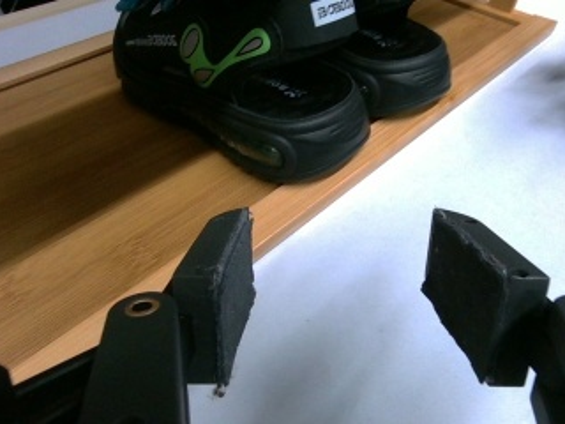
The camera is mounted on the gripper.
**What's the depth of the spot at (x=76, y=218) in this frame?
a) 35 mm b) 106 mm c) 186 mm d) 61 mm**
c

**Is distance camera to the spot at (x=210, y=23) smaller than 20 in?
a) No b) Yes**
b

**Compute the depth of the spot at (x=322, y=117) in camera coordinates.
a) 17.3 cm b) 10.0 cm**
a

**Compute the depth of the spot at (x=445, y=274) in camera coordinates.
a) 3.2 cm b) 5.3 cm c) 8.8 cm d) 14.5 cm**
c

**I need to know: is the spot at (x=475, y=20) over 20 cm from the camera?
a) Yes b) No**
a

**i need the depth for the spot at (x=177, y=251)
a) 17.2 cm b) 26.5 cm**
a

